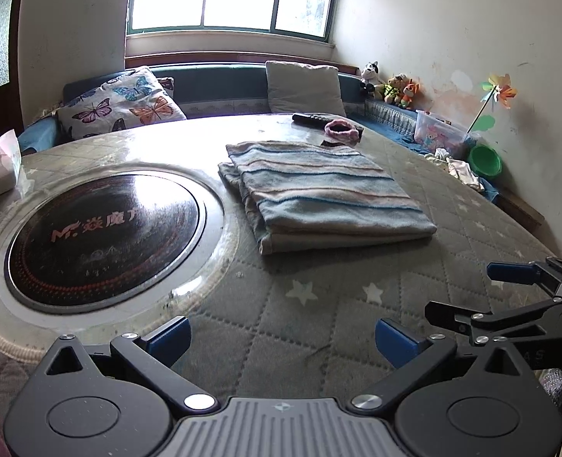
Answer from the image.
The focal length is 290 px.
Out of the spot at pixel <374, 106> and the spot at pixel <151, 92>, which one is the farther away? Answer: spot at pixel <374, 106>
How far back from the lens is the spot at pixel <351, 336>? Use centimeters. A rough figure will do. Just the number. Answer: 19
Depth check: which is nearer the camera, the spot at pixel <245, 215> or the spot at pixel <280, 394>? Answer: spot at pixel <280, 394>
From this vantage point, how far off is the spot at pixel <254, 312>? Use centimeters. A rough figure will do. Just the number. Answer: 20
